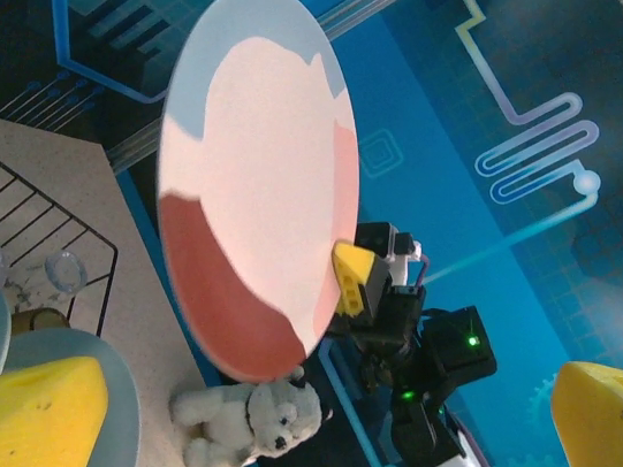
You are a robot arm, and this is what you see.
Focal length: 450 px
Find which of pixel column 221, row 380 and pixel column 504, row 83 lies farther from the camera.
Pixel column 221, row 380, I'd say.
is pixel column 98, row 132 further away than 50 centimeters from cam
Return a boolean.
true
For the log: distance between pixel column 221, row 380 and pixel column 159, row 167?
Best guess: 78.2 centimeters.
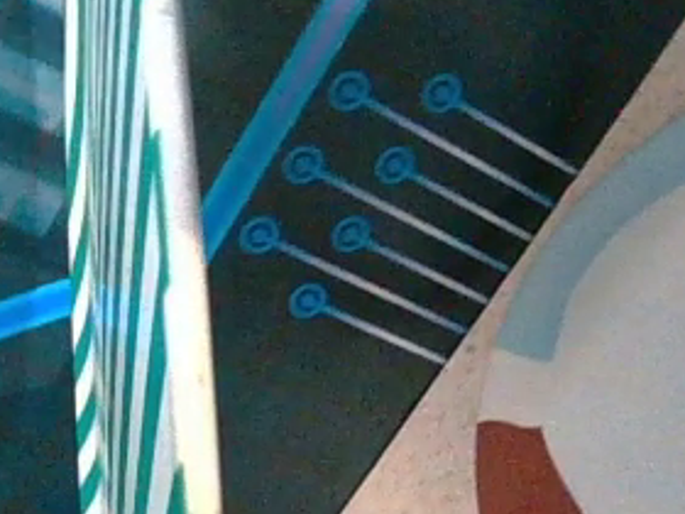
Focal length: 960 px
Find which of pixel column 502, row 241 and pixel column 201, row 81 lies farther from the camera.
Pixel column 502, row 241, I'd say.
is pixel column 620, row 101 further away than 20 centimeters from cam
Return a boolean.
true
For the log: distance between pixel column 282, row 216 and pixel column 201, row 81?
Best guess: 7.3 centimeters.
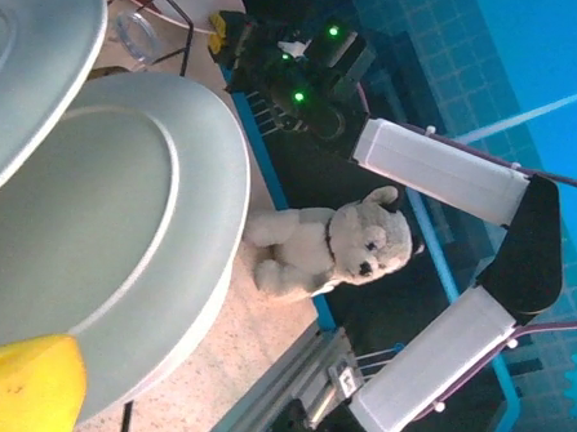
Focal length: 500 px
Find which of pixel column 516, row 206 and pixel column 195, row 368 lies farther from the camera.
Pixel column 195, row 368, I'd say.
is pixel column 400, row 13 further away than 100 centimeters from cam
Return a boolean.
false
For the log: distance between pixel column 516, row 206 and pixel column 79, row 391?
Best guess: 44.6 centimeters.
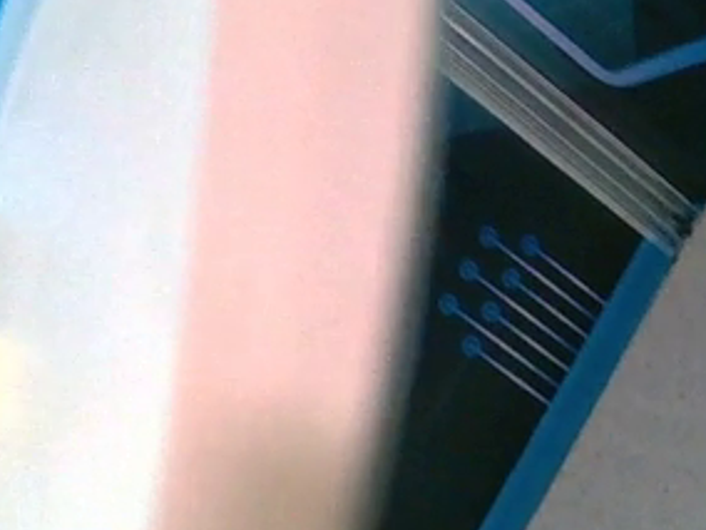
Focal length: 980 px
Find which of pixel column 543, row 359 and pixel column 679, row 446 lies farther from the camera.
Pixel column 543, row 359, I'd say.
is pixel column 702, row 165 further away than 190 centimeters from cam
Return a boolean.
false
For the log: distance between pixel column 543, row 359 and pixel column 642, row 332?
Best guess: 9.8 centimeters.
